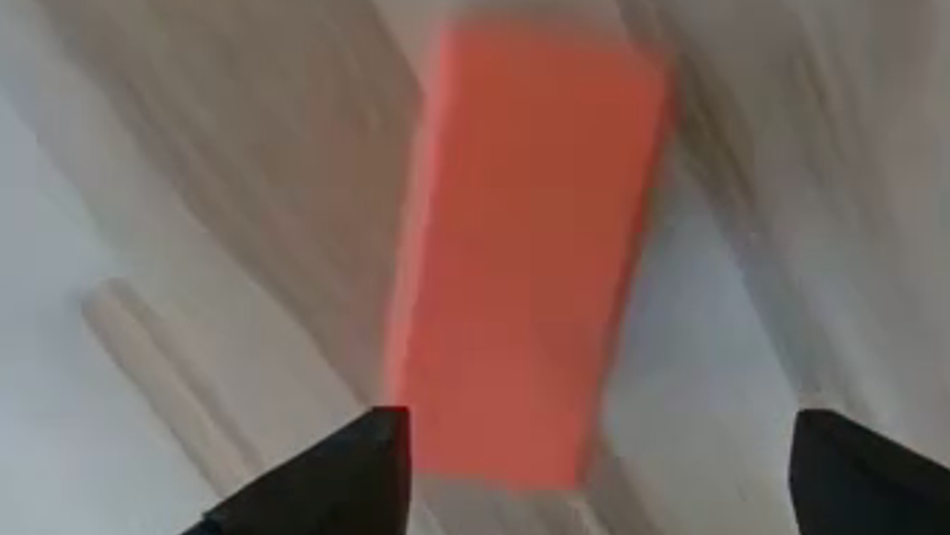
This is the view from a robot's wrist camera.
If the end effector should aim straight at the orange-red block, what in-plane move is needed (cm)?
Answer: 1.3 left, 2.0 up
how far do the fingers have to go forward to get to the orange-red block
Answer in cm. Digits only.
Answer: 2.2
